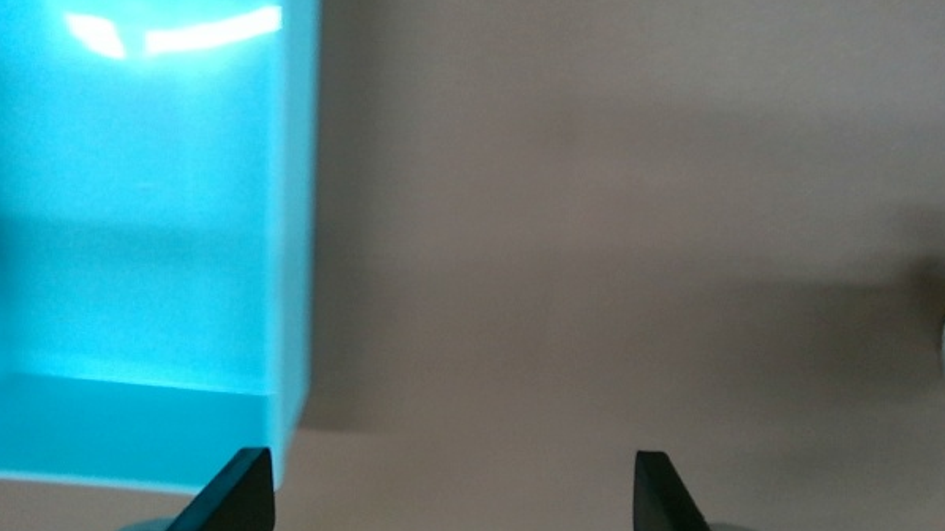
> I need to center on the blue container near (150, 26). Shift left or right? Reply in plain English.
In the photo, the blue container is found to the left of the gripper.
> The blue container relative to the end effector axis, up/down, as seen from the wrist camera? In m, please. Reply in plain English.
In the eye-in-hand camera, the up/down gap between the gripper's aim and the blue container is 0.18 metres up.
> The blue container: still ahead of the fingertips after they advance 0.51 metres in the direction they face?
No.
